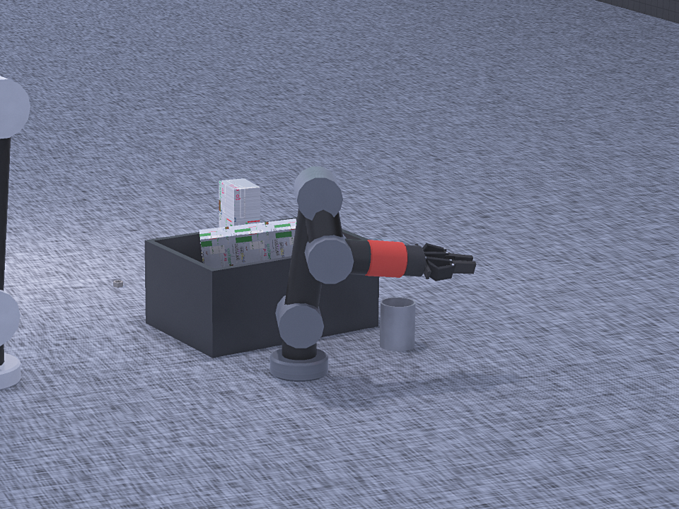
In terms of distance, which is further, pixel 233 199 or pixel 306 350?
pixel 233 199

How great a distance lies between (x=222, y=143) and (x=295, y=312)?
2031 mm

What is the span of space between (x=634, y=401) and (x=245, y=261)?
0.818 meters

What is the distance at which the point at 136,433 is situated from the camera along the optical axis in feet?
11.517

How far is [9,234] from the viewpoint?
4759mm

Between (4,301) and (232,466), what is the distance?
23.11 inches

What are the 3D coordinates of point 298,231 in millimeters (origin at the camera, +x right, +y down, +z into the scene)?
(-73, -41, 3740)

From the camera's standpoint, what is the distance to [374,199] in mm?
5120

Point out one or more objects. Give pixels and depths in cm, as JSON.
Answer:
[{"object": "box", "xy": [247, 243], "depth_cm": 401.3}]

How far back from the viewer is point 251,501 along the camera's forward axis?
3226 millimetres

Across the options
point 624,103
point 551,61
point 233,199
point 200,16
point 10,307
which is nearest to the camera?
point 10,307

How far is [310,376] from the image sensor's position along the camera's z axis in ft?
12.398

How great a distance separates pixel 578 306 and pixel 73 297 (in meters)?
1.035

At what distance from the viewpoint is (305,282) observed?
3752mm

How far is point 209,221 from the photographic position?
489.3cm

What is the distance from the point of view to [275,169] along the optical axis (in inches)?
213.63

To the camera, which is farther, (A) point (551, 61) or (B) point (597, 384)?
(A) point (551, 61)

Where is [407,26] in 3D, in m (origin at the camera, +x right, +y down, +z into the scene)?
(0.250, -0.846, 7.710)
